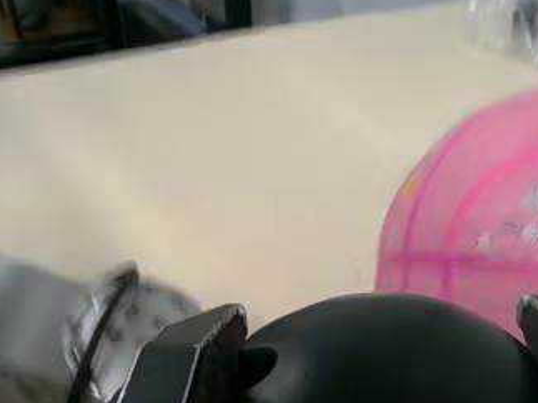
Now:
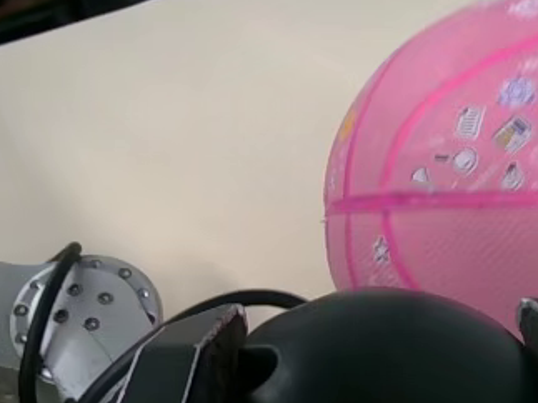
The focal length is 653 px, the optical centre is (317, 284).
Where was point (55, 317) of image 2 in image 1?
[110, 335]
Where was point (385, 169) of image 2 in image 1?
[450, 231]
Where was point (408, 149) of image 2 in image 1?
[475, 214]
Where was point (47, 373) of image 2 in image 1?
[94, 389]
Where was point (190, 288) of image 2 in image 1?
hidden
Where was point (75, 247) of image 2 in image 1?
[132, 271]
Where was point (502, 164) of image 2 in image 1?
out of view
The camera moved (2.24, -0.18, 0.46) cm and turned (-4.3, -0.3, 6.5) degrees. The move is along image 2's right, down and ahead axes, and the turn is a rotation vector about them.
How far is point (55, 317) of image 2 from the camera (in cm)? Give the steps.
Match in image 1: (110, 335)
Lens distortion: small
Corrected for the turn = (110, 335) rotated by (4.3, 0.3, -6.5) degrees = (119, 309)
Disparity in x = 119 - 55 = 64 px
Pixels from centre = 119 - 317 = -198 px
Depth = (focal length * move right - pixels from centre * move ahead) / disparity = (653 * 2.24 - (-198) * 0.46) / 64 = (1462.72 - (-91.08)) / 64 = 1553.8 / 64 = 24.3 cm
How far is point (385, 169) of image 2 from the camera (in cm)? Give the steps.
Match in image 1: (450, 231)
Lens distortion: small
Corrected for the turn = (450, 231) rotated by (4.3, 0.3, -6.5) degrees = (445, 166)
Disparity in x = 445 - 385 = 60 px
Pixels from centre = 445 - 317 = 128 px
Depth = (focal length * move right - pixels from centre * move ahead) / disparity = (653 * 2.24 - 128 * 0.46) / 60 = (1462.72 - 58.88) / 60 = 1403.84 / 60 = 23.4 cm
